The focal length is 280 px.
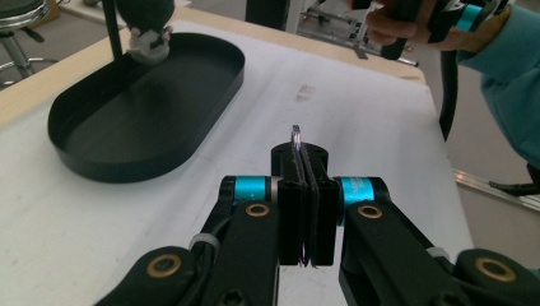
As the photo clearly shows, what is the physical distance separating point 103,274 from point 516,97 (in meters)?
0.443

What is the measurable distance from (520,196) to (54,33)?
274.6cm

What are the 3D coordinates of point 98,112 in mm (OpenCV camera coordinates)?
(-204, -48, 327)

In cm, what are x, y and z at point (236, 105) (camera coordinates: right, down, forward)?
(-4.7, -6.6, 38.0)

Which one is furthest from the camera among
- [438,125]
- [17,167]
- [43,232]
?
[438,125]

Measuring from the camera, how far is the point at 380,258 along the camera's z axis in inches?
2.22

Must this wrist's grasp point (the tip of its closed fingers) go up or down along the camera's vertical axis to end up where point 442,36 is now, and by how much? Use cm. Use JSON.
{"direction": "up", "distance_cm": 8.9}

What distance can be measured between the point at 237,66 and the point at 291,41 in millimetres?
215

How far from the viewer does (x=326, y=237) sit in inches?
3.19

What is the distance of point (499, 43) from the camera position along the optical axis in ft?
0.949

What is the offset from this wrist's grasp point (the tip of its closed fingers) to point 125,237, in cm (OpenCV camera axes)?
(-13.1, 6.4, 11.7)

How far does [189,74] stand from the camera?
1.366 feet

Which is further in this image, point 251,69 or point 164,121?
point 251,69

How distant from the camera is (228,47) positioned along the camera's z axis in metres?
0.445

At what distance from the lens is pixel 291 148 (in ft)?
0.362

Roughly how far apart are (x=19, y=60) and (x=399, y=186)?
1368 millimetres

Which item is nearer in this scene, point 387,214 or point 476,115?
point 387,214

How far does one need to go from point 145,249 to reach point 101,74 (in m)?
0.233

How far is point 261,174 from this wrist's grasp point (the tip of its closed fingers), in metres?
0.188

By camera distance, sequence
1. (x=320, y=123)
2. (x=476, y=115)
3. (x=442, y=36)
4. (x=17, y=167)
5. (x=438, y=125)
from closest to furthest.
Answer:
(x=442, y=36)
(x=17, y=167)
(x=320, y=123)
(x=438, y=125)
(x=476, y=115)

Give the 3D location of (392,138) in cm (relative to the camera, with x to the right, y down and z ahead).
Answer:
(17.0, -2.0, 38.2)

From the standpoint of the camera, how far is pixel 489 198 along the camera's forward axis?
1.270 metres

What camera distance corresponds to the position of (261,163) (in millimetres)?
311

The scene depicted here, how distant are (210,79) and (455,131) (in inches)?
65.64

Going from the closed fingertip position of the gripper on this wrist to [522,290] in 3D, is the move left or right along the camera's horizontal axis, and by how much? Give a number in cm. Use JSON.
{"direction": "right", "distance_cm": 3.6}

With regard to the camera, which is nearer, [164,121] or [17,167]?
[17,167]

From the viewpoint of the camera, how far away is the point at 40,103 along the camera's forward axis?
325 millimetres
